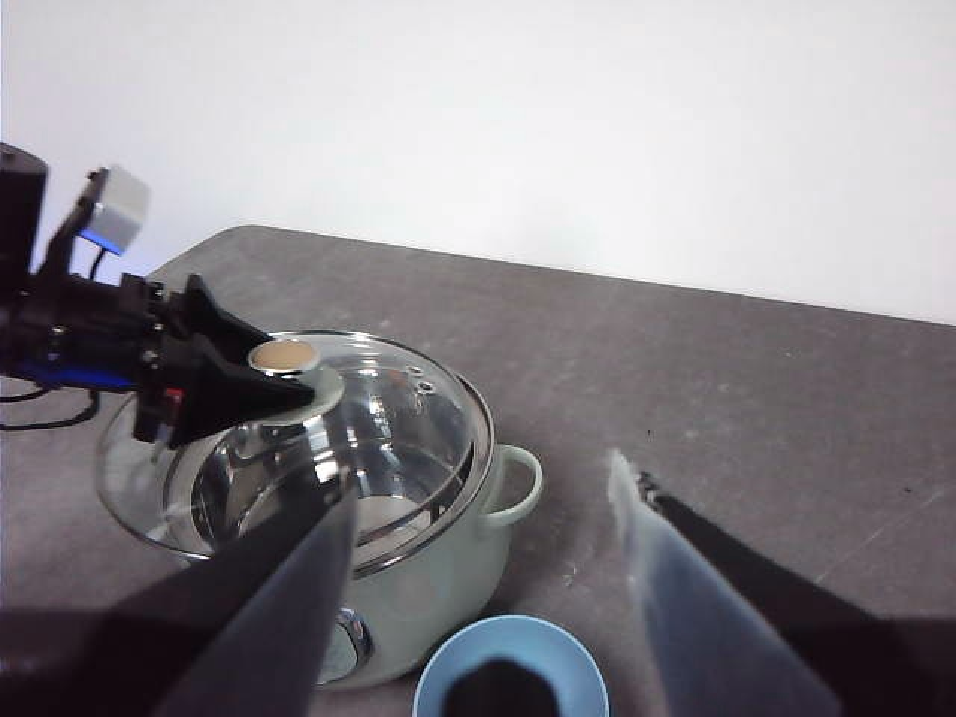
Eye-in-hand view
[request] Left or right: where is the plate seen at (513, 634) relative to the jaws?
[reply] right
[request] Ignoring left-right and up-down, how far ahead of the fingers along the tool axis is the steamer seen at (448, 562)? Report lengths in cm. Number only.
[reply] 24.1
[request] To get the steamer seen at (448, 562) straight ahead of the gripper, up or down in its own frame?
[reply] down
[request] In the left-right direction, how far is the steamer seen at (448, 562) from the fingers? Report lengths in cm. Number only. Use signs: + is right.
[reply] -2.6
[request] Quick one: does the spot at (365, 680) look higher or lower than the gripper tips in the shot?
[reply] lower
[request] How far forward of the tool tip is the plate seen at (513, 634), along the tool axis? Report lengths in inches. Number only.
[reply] 9.5
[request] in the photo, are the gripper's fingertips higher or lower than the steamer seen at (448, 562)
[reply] higher
